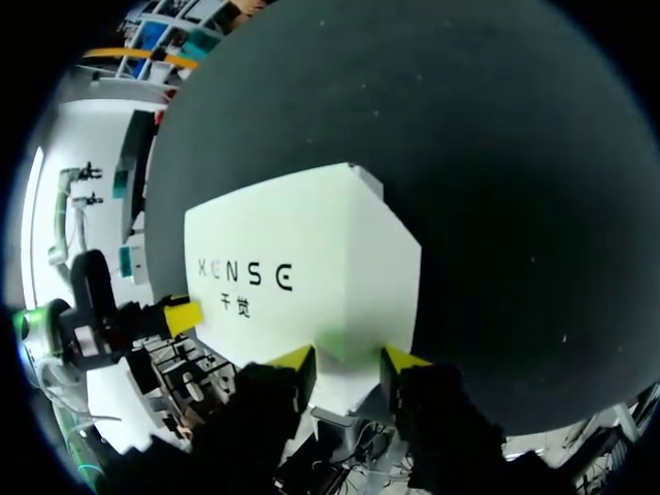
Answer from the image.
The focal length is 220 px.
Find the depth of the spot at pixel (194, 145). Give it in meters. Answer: The distance between the lens and the spot at pixel (194, 145) is 0.248 m.
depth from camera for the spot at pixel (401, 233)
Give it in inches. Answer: The spot at pixel (401, 233) lies at roughly 4.3 in from the camera.
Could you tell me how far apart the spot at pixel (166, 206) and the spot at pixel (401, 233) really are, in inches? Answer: Straight-line distance, the spot at pixel (166, 206) to the spot at pixel (401, 233): 18.1 in.
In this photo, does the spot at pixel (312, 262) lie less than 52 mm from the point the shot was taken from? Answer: No.
